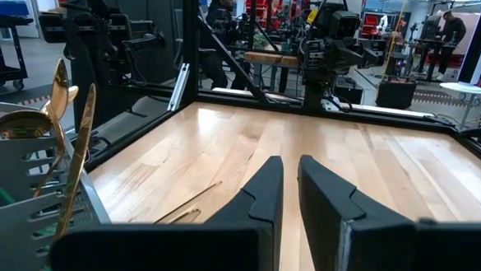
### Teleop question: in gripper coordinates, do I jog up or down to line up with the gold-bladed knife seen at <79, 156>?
In the tool frame, pointing straight at the gold-bladed knife seen at <79, 156> requires the gripper to move down.

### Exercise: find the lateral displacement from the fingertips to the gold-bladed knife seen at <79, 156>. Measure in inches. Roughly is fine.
For the gold-bladed knife seen at <79, 156>: 5 inches to the left.

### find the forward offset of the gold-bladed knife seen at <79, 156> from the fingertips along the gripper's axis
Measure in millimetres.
About 68 millimetres along the axis.

